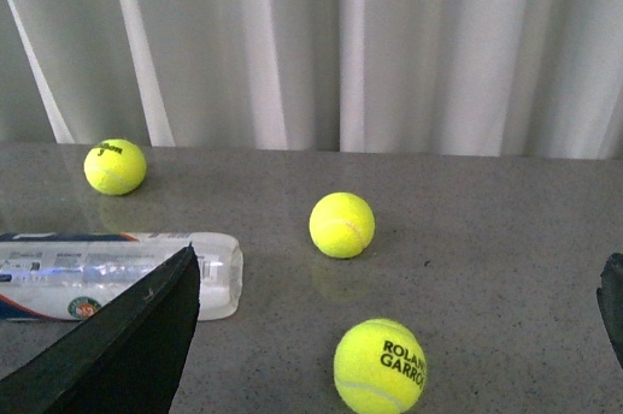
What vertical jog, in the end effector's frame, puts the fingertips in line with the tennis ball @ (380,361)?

down by 0.217 m

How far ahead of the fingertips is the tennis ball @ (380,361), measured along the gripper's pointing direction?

0.138 m

